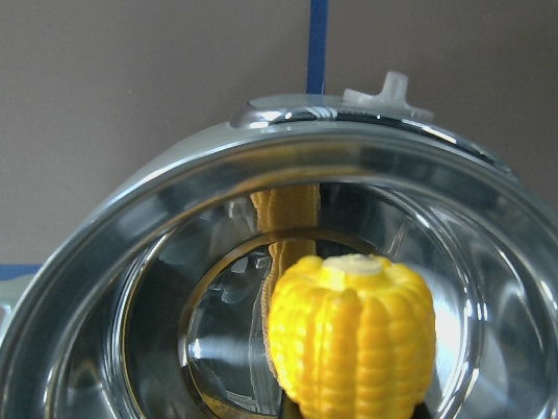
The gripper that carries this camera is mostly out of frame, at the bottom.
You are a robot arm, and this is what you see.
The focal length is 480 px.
**Question:** Before grasping the pot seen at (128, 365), should you move the gripper right?
**Answer:** No

**Question:** in gripper-cam coordinates, is the corn seen at (353, 318) an up move or a down move?
**Answer:** Up

**Question:** How far in front of the end effector tip, along its axis, is the pot? Round it.
**Answer:** 8cm

